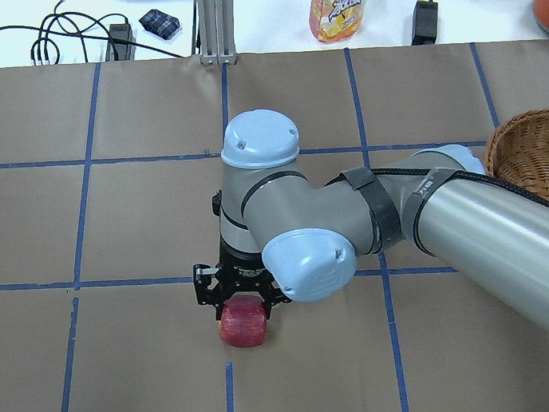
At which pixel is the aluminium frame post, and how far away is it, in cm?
(215, 18), 97.3 cm
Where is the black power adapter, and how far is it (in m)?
(424, 14), 1.174 m
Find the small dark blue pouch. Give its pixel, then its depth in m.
(164, 25), 1.203 m
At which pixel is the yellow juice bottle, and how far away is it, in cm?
(330, 21), 114.3 cm
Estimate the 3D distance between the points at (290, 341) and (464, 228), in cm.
42.7
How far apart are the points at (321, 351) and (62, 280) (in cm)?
42.3
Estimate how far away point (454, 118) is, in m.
0.99
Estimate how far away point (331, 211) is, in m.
0.50
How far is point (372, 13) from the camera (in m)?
1.21
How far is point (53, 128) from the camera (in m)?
1.03
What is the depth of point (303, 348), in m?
0.83
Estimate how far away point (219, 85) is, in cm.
104.2
